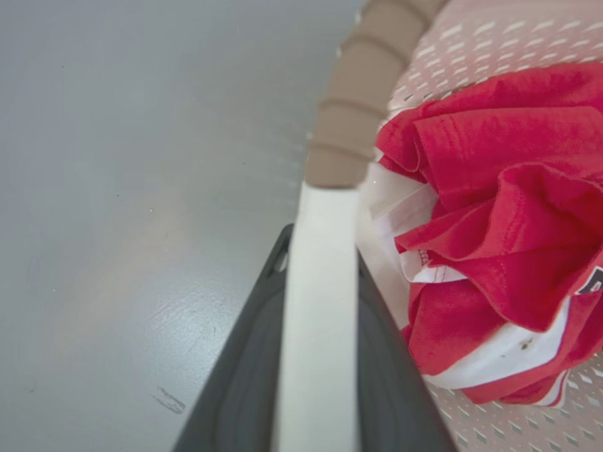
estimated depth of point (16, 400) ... 204 mm
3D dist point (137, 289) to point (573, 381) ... 281 mm
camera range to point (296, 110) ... 188 mm
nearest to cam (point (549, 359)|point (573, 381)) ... point (549, 359)
